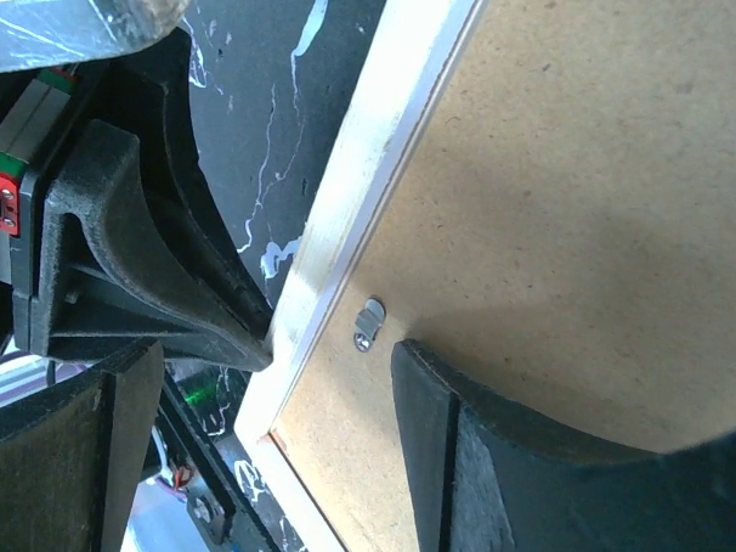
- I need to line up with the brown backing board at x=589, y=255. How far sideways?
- Right 0.065 m.
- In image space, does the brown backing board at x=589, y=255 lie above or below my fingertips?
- Above.
